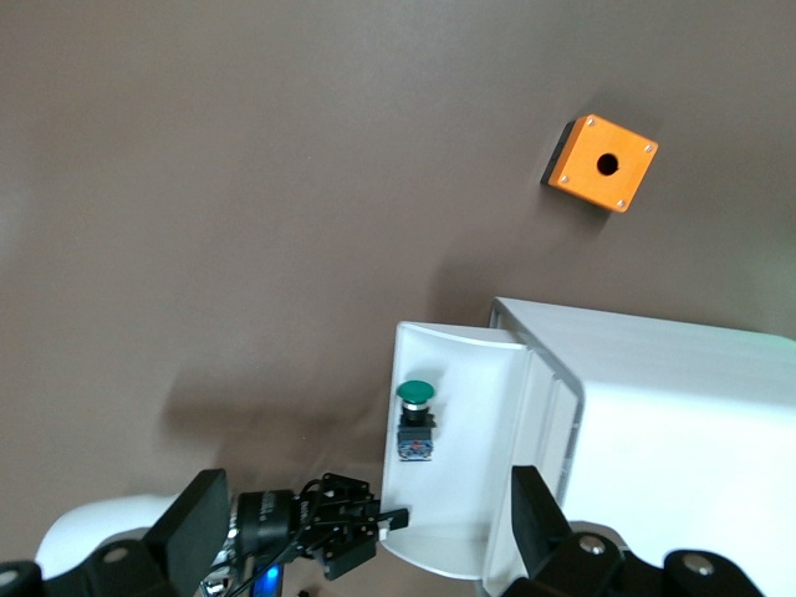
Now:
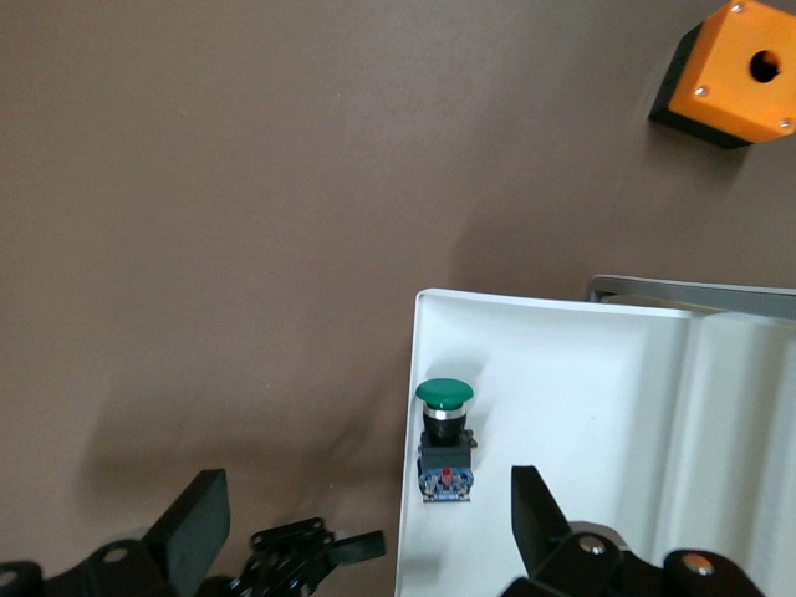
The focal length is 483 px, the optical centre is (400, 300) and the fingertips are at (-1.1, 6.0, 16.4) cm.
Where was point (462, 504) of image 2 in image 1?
[425, 462]
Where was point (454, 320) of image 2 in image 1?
[424, 342]
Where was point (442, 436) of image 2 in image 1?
[413, 420]
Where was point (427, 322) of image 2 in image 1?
[405, 343]
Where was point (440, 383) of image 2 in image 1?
[413, 385]
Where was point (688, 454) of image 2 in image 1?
[521, 432]
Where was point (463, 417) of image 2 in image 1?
[427, 408]
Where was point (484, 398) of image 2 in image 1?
[439, 393]
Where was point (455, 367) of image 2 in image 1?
[425, 372]
